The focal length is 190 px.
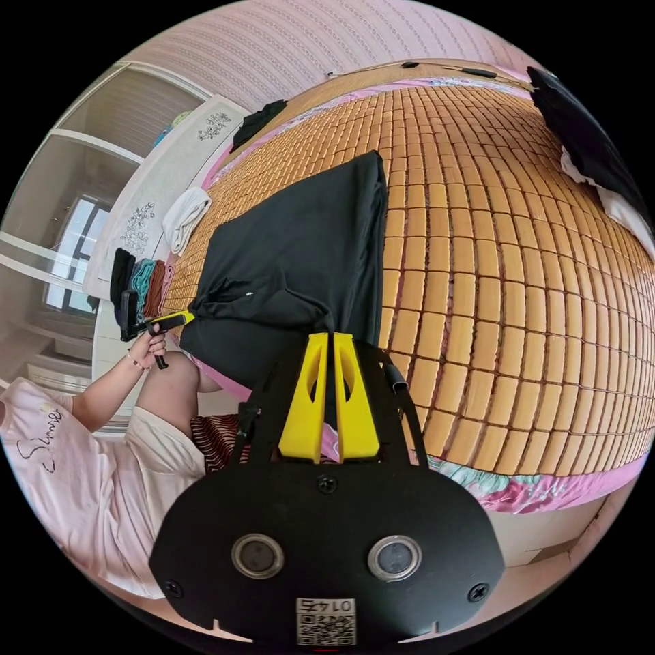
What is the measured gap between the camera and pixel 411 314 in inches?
6.09

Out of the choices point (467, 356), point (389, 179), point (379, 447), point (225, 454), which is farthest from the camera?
point (225, 454)

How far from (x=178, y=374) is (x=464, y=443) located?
0.61m

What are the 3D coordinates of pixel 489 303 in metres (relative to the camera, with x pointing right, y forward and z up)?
(0.129, 0.121, 0.026)

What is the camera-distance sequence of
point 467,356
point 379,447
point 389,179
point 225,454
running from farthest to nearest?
1. point 225,454
2. point 389,179
3. point 467,356
4. point 379,447

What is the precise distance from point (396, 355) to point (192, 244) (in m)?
0.80

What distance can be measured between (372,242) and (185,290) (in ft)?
1.88

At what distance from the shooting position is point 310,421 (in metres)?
0.07

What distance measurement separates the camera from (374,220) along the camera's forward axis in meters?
0.17

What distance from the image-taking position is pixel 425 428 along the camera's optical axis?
5.22 inches

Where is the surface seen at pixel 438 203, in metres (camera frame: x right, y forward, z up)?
(0.114, 0.152, 0.137)

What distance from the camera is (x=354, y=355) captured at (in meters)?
0.10

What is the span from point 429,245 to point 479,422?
0.16m

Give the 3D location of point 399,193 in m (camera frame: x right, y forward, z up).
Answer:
(0.081, 0.176, 0.163)

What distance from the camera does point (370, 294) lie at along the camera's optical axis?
0.17m

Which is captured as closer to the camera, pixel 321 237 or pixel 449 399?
pixel 449 399

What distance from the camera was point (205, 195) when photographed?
57.2 cm

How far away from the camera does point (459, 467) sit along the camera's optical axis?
0.11 metres

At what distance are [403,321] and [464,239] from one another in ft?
0.32

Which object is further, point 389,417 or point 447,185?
point 447,185

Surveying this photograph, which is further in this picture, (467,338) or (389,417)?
(467,338)

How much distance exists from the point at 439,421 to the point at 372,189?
0.23 meters

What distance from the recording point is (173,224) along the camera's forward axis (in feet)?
1.85
